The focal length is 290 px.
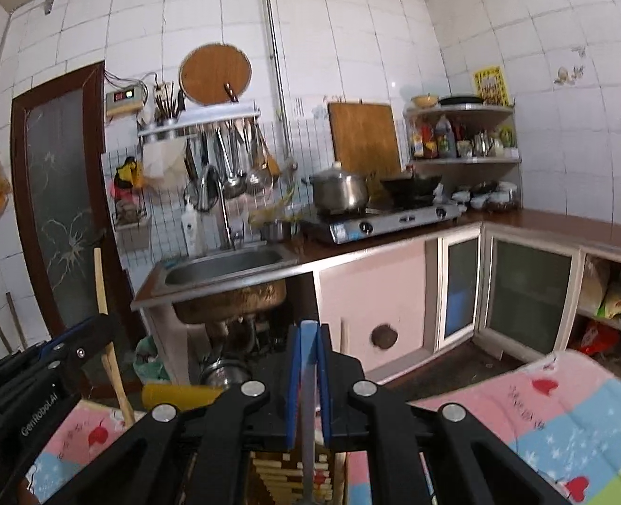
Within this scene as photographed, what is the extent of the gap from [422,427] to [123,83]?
1.655m

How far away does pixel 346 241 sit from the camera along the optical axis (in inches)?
41.77

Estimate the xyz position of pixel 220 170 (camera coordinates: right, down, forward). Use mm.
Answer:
(-413, -382, 1262)

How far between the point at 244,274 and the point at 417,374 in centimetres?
99.4

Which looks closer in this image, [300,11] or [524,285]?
[524,285]

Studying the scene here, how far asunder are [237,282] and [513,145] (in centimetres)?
175.1

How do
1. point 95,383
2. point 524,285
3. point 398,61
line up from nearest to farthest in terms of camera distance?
point 524,285
point 95,383
point 398,61

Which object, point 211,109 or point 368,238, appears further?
point 211,109

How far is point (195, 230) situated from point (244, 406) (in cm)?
132.4

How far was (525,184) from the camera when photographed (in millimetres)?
1430

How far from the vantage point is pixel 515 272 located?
1.135m

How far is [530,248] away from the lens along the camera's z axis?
1.017 m

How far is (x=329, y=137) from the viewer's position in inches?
59.29

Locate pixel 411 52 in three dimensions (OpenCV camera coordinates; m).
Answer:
(0.719, -1.423, 1.607)

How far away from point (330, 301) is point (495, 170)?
1.460 metres

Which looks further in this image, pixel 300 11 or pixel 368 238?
pixel 300 11

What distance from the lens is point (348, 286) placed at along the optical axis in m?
1.107

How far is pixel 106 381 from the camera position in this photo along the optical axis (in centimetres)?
130.2

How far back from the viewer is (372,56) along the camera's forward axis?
151.3cm

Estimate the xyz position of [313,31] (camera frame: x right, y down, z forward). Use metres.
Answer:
(0.020, -1.303, 1.349)

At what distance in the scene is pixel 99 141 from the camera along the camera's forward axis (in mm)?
1082

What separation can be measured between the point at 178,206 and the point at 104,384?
3.913 ft

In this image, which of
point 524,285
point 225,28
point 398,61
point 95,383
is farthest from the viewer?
point 398,61
